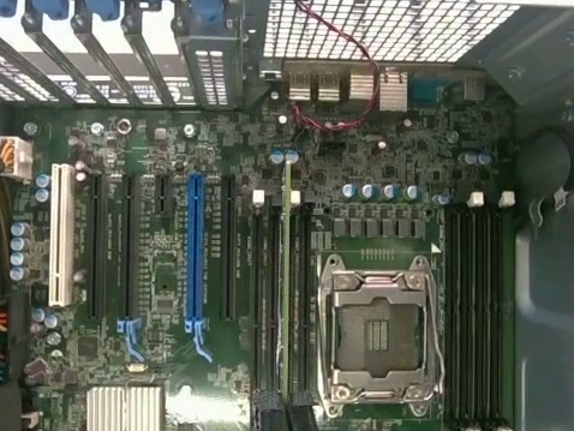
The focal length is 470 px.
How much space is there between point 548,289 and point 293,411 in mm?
228

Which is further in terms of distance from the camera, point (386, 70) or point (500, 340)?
point (500, 340)

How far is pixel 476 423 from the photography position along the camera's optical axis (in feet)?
0.98

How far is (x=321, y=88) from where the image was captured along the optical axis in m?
0.30

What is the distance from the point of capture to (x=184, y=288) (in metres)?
0.29

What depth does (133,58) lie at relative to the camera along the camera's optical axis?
0.22m

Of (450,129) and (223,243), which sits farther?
(450,129)

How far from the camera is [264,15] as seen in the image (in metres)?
0.22

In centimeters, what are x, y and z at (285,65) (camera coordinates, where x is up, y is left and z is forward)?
(8.7, 0.1, 27.9)

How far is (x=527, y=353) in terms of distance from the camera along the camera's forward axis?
0.30 metres

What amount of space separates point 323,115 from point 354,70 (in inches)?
1.47

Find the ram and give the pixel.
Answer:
(287, 283)

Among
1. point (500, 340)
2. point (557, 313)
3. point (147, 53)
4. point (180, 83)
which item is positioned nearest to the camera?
point (147, 53)

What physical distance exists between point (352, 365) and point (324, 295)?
0.05 meters

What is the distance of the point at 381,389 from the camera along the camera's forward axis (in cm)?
29.8

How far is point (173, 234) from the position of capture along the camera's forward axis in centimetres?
29.7

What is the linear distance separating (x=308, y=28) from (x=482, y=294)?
7.77 inches

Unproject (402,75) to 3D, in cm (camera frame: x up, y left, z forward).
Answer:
(8.3, -6.8, 28.6)
